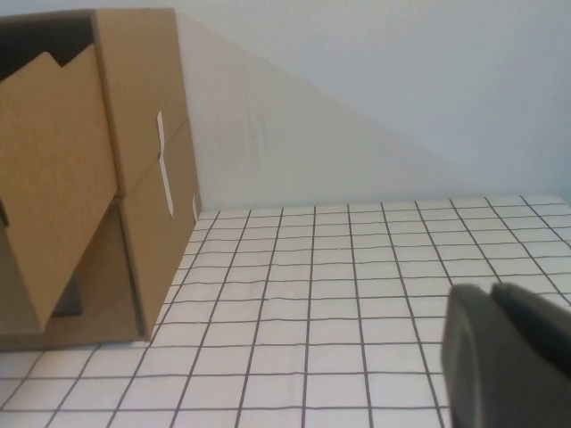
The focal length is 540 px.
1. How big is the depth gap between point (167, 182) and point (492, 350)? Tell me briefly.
Estimated 51 cm.
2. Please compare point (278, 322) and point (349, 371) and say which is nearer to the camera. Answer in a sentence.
It looks like point (349, 371) is nearer.
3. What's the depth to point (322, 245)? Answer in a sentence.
That's 68 cm.
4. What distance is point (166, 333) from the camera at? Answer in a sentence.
I'd say 52 cm.
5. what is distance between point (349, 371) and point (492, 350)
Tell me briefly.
About 37 cm apart.
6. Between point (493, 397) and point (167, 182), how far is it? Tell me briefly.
Around 55 cm.
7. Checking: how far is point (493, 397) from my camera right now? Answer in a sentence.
The camera is 7 cm from point (493, 397).
